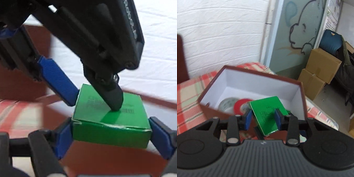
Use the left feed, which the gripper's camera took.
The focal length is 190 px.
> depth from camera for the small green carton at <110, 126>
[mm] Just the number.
123
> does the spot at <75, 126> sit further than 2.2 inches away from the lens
Yes
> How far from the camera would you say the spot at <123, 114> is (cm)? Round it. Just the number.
14
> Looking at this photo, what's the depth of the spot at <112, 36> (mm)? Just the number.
99
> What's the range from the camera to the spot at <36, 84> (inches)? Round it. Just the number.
23
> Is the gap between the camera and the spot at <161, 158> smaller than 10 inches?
Yes
